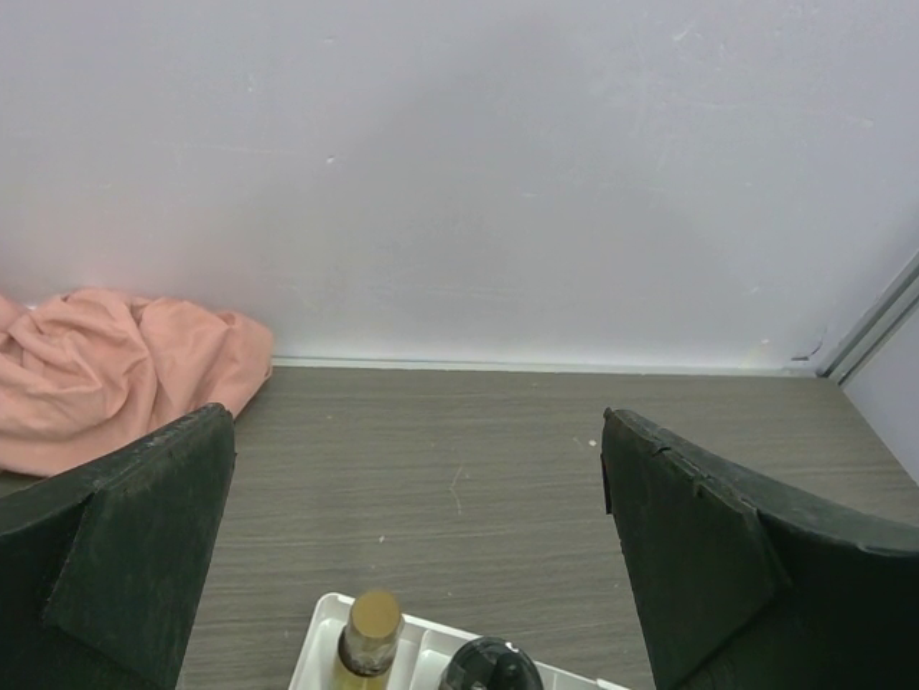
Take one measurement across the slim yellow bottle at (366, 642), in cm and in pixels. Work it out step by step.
Physical span ≈ 3.2 cm
Edges: (341, 636), (395, 649)
Span in pixels = sqrt((395 - 341)^2 + (649 - 636)^2) = 56 px
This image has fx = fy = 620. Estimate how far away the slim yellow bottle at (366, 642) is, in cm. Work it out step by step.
Depth = focal length * physical span / span in pixels = 620 * 3.2 / 56 = 35.4 cm
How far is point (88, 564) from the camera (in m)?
0.086
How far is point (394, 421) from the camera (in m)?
0.650
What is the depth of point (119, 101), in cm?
49.2
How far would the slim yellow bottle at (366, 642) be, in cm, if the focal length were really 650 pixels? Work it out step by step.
Depth = focal length * physical span / span in pixels = 650 * 3.2 / 56 = 37.1 cm
